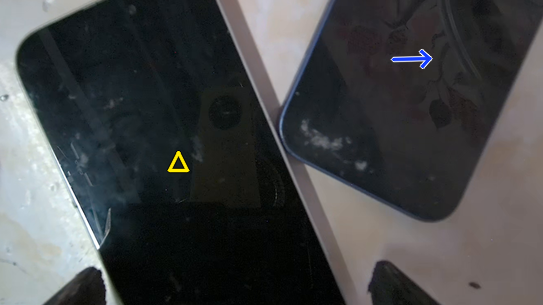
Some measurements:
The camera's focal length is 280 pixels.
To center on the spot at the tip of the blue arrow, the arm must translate right.
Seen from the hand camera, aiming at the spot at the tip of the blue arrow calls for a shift up.
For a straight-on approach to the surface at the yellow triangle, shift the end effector 19 millimetres left and 32 millimetres up.
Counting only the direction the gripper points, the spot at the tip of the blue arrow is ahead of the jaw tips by 38 millimetres.
